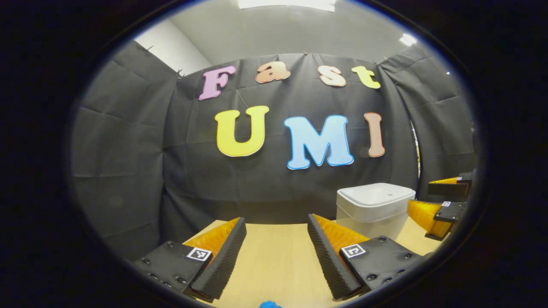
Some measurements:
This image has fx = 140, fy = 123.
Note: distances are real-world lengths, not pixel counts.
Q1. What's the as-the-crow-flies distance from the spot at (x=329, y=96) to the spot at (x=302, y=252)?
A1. Approximately 105.6 centimeters.

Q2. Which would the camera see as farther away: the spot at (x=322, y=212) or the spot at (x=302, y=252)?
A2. The spot at (x=322, y=212).

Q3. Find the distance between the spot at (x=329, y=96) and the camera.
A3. Approximately 81.7 centimeters.

